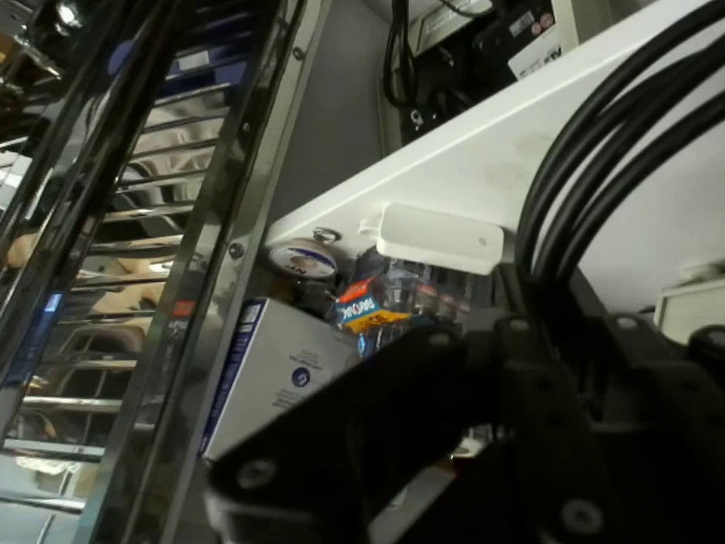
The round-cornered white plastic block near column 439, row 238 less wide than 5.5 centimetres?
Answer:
Yes.
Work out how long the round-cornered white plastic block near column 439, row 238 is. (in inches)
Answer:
3.2 inches.
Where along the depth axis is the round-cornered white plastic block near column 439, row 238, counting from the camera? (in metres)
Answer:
0.308 metres.
